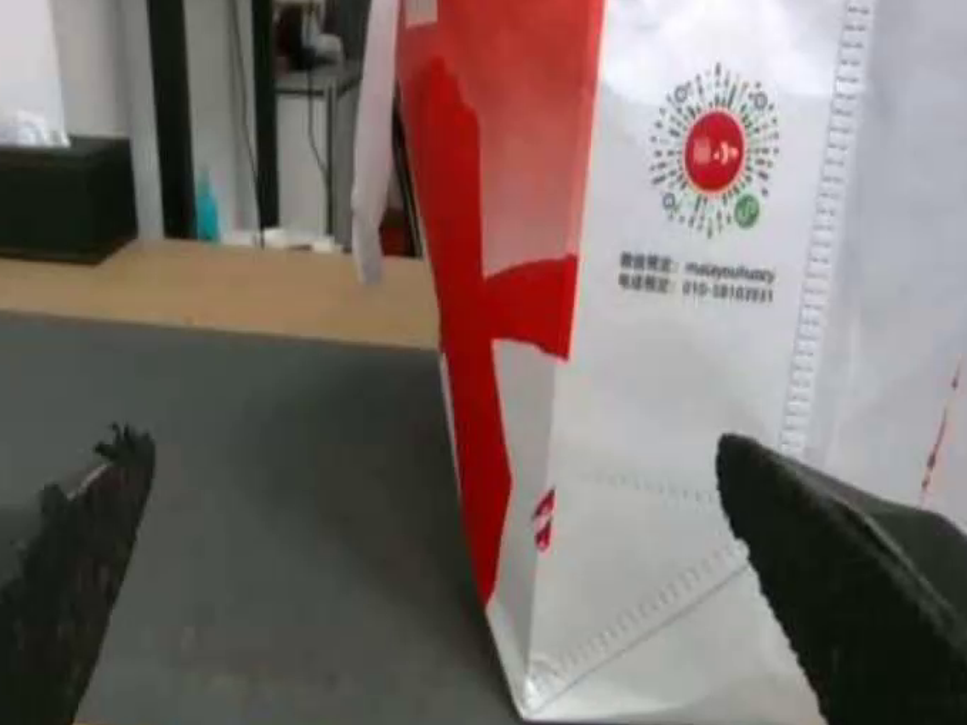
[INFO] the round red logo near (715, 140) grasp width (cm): 2.2
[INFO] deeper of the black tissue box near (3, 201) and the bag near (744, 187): black tissue box
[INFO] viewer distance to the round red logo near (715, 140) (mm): 251
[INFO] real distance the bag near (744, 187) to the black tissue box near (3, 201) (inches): 31.2
